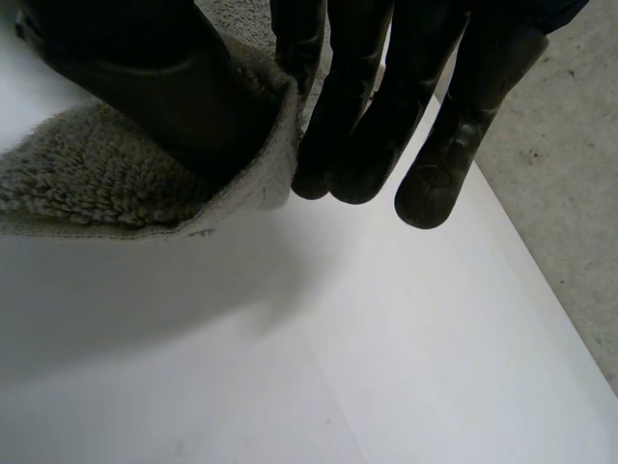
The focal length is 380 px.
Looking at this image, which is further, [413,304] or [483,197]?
[483,197]

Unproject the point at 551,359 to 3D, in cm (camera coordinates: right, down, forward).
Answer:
(27.3, 14.4, 41.8)

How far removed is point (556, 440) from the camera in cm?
31.9

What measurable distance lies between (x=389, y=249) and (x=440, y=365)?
0.082 metres

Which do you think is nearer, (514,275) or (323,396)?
(323,396)

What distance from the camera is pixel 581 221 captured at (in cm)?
54.6

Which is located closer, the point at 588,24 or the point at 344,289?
the point at 344,289

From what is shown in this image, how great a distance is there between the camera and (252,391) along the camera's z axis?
148mm

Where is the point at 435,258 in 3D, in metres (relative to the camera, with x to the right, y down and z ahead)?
(0.107, 0.025, 0.316)

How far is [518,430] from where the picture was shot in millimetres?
273

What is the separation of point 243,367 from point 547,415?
0.311 m

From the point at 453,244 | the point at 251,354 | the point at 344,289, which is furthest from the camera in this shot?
the point at 453,244

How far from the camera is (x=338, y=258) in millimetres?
226

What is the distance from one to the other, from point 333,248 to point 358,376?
0.073 metres

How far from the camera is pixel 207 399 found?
0.135 meters

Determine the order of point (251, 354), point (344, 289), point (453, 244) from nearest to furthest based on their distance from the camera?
point (251, 354) < point (344, 289) < point (453, 244)

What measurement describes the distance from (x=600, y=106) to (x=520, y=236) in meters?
0.206

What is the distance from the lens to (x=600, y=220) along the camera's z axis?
533 millimetres

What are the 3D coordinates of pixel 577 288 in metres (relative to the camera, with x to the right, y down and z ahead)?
(0.405, 0.089, 0.560)

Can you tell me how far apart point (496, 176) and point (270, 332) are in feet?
1.826

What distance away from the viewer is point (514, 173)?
58.9 cm

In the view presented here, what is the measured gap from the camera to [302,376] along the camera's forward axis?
166mm

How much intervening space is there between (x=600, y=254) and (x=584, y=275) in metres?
0.036
